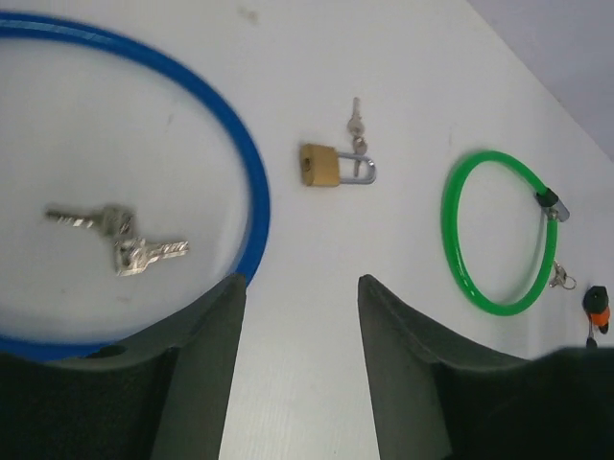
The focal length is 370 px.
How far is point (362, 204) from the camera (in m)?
0.304
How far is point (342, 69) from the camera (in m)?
0.307
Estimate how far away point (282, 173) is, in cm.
26.3
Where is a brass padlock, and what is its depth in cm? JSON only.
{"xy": [320, 170], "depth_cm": 26.6}
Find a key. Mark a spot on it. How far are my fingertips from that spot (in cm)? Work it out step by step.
Where the fingertips would meet: at (300, 282), depth ≈ 14.9 cm
Key: at (135, 253), depth ≈ 20.2 cm
Forward = object depth - fingertip depth = 20.2 - 14.9 = 5.3 cm
Right of the fingertips ≈ -9.1 cm
Down from the fingertips ≈ -0.9 cm
Total distance = sqrt(forward^2 + right^2 + down^2) = sqrt(5.3^2 + (-9.1)^2 + (-0.9)^2) = 10.6 cm
